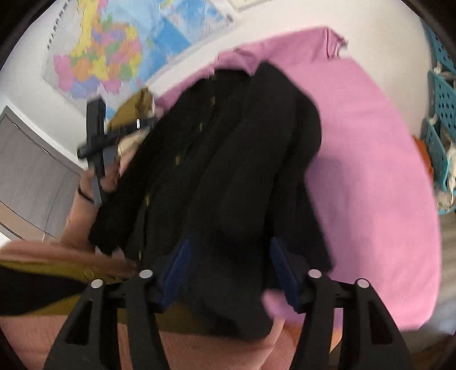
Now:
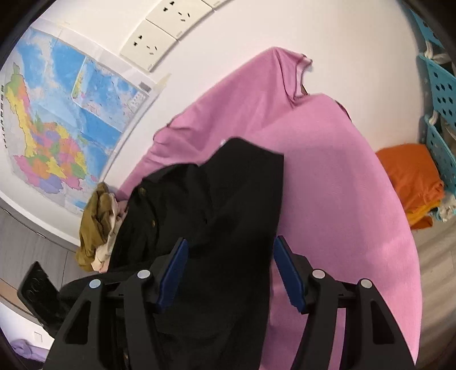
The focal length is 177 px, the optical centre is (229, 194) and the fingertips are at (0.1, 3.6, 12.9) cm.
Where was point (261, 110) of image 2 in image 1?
[307, 58]
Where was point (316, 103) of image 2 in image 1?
[346, 60]
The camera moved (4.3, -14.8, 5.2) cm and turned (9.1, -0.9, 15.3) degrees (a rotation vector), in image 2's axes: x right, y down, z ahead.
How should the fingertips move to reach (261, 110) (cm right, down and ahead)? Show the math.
In image 1: (307, 58)
Lens distortion: too large to triangulate
Depth: about 30.1 cm
Right of the camera: about 6.0 cm
Down from the camera: about -15.7 cm
Offset = (right, down, depth) - fingertips = (6.0, -15.7, 30.1) - (0.1, 3.6, 12.9) = (5.9, -19.3, 17.2) cm
If I closed now, would that point be between the fingertips? no
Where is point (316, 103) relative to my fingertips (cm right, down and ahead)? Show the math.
In image 1: (346, 60)
Lens distortion: too large to triangulate
Depth: about 19.1 cm
Right of the camera: about 11.5 cm
Down from the camera: about -12.1 cm
Offset = (right, down, depth) - fingertips = (11.5, -12.1, 19.1) - (0.1, 3.6, 12.9) = (11.4, -15.7, 6.2) cm
If I closed now, would that point be between the fingertips? no
